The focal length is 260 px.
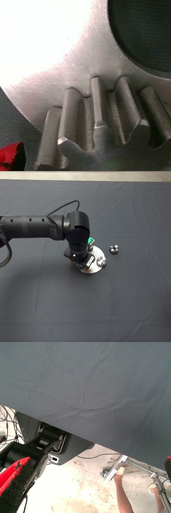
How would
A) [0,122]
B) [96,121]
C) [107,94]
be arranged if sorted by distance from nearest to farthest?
[96,121]
[107,94]
[0,122]

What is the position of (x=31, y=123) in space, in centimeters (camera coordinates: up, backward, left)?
(-1.4, -9.9, 2.0)

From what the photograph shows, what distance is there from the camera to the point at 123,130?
2.72 inches

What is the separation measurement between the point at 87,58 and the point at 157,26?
2.8cm

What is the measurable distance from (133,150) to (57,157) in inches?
0.82

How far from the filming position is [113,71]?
9.0 cm

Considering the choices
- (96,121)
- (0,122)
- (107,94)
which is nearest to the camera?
(96,121)

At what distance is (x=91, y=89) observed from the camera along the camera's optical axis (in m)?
0.083

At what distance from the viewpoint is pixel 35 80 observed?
3.59 inches

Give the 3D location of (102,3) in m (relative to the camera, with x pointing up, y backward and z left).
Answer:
(0.026, -0.081, -0.005)

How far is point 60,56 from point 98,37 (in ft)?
0.047

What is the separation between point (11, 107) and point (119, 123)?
5.1cm

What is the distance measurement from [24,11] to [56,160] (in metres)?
0.047

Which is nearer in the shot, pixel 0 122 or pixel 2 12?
pixel 2 12

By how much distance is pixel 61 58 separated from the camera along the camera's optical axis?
8.8 cm

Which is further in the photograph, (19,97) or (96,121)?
(19,97)

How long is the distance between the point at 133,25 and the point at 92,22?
17 millimetres

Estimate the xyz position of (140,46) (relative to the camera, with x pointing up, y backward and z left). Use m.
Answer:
(0.014, -0.094, -0.020)

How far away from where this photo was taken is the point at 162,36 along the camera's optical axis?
0.092 m

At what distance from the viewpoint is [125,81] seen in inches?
3.35

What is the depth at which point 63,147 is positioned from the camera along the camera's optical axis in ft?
0.216

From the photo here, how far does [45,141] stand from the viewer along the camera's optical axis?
0.246 feet

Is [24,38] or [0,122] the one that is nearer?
[24,38]
